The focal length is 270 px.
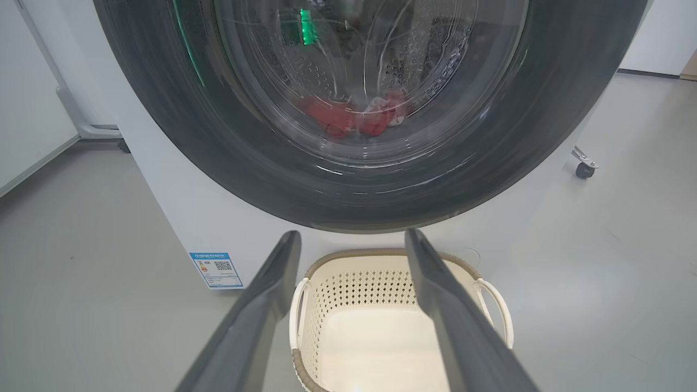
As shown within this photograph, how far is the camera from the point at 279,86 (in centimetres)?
31.8

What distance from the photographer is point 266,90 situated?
30.9 centimetres

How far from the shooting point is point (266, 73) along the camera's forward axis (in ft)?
1.017

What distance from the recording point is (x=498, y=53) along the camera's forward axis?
297 millimetres

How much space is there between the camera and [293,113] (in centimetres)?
33.7

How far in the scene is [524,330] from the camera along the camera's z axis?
584 mm

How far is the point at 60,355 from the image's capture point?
1.146 feet
